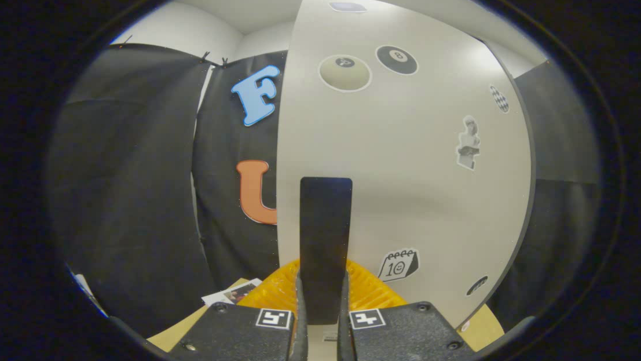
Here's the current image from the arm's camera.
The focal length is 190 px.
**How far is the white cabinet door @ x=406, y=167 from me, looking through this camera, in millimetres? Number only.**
169

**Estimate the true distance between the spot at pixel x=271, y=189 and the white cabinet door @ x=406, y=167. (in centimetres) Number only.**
73.4

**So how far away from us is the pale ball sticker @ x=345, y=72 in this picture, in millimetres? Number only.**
166

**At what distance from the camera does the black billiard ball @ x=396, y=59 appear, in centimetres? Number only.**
16.4

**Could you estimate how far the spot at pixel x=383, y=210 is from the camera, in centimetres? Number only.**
17.0

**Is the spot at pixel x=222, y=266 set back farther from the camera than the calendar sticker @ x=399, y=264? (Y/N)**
Y

